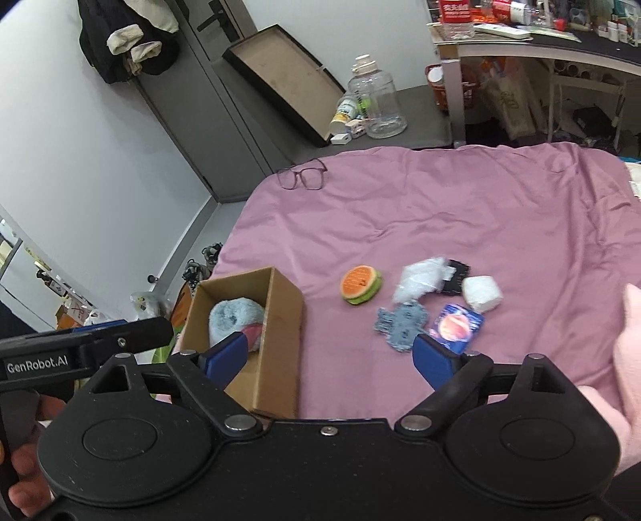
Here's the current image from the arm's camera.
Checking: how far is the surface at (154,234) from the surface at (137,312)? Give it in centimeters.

44 cm

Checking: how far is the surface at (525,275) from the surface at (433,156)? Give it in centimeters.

32 cm

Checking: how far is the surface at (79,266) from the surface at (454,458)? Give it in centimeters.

150 cm

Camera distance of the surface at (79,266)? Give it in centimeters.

100 cm

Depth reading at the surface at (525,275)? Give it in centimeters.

35 cm

